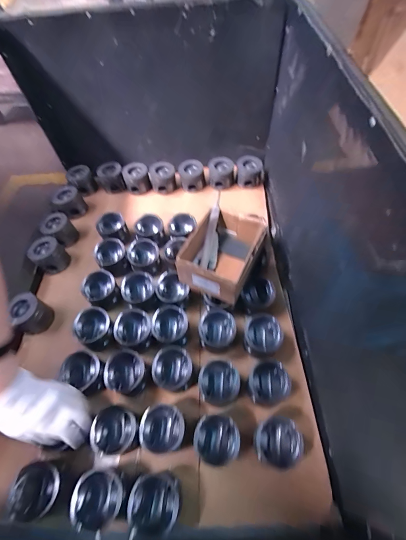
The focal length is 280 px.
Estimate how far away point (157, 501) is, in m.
0.453
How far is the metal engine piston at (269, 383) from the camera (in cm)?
58.9
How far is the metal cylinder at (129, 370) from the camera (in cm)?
61.9
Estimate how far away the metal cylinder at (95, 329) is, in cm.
66.9
